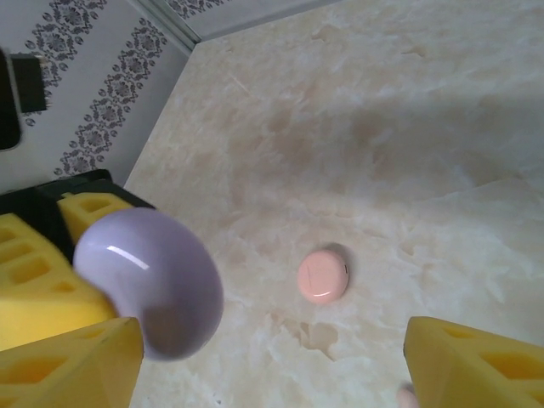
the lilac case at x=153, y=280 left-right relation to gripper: left
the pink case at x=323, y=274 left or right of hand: right
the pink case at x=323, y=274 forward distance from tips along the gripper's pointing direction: 0.17 m
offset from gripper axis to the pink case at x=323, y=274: right: 0.05 m, then down: 0.11 m
